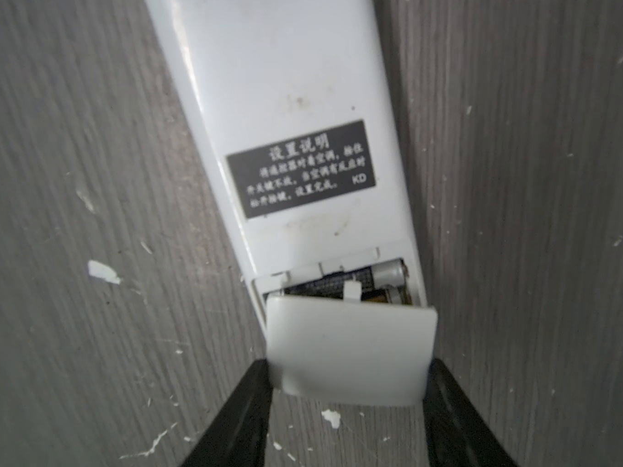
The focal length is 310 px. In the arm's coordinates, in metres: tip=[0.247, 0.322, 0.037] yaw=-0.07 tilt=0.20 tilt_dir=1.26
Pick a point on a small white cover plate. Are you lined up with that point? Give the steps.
Small white cover plate: pixel (351, 346)
Spot straight below the gripper: (344, 376)
Offset right in the picture ≈ 0.002 m
Offset up in the picture ≈ 0.016 m
Picture right, in the arm's axes = (cos(yaw), sin(yaw)) = (cos(-0.07), sin(-0.07)) = (0.998, -0.070)
Picture up, in the arm's axes = (-sin(yaw), cos(yaw)) = (0.070, 0.998)
Move = offset right × picture right + offset up × picture up = 0.002 × (0.998, -0.070) + 0.016 × (0.070, 0.998) = (0.003, 0.016) m
Goal = tip + move = (0.247, 0.322) + (0.003, 0.016) = (0.250, 0.338) m
Distance to move = √(0.003² + 0.016²) = 0.016 m
Lined up (within 0.02 m)? 0.016 < 0.02, so yes
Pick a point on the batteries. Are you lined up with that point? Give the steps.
Batteries: pixel (351, 279)
Spot straight below the gripper: (344, 376)
Offset right in the picture ≈ 0.002 m
Offset up in the picture ≈ 0.028 m
Picture right, in the arm's axes = (cos(yaw), sin(yaw)) = (cos(-0.07), sin(-0.07)) = (0.998, -0.070)
Picture up, in the arm's axes = (-sin(yaw), cos(yaw)) = (0.070, 0.998)
Move = offset right × picture right + offset up × picture up = 0.002 × (0.998, -0.070) + 0.028 × (0.070, 0.998) = (0.004, 0.028) m
Goal = tip + move = (0.247, 0.322) + (0.004, 0.028) = (0.251, 0.350) m
Distance to move = √(0.004² + 0.028²) = 0.028 m
Lined up (within 0.02 m)? 0.028 ≥ 0.02, so no
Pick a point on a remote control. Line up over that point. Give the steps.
Remote control: pixel (268, 65)
Spot straight below the gripper: (344, 376)
Offset right in the picture ≈ -0.018 m
Offset up in the picture ≈ 0.084 m
Picture right, in the arm's axes = (cos(yaw), sin(yaw)) = (cos(-0.07), sin(-0.07)) = (0.998, -0.070)
Picture up, in the arm's axes = (-sin(yaw), cos(yaw)) = (0.070, 0.998)
Move = offset right × picture right + offset up × picture up = -0.018 × (0.998, -0.070) + 0.084 × (0.070, 0.998) = (-0.012, 0.085) m
Goal = tip + move = (0.247, 0.322) + (-0.012, 0.085) = (0.235, 0.407) m
Distance to move = √((-0.012)² + 0.085²) = 0.086 m
Already lined up (within 0.02 m)? 0.086 ≥ 0.02, so no
